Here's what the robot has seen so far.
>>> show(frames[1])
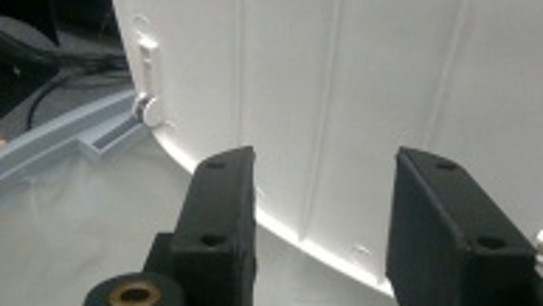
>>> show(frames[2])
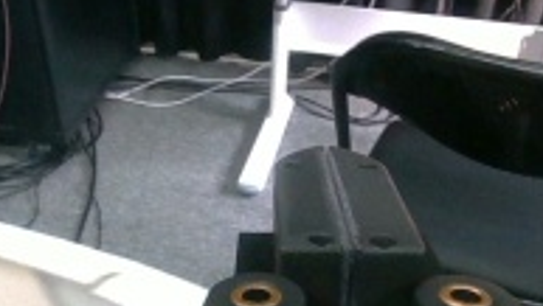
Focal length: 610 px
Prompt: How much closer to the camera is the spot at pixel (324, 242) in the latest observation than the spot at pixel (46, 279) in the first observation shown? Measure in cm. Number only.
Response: 16.0

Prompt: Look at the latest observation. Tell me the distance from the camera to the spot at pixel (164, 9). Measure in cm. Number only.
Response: 210.3

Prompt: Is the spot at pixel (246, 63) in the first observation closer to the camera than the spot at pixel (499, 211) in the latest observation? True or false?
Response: True

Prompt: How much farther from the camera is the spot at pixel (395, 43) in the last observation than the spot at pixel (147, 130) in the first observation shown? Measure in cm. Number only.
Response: 43.7

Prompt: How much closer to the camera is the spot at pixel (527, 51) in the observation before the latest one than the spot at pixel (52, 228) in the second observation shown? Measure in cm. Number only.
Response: 135.5

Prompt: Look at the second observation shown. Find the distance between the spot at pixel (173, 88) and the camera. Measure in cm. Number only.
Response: 206.7

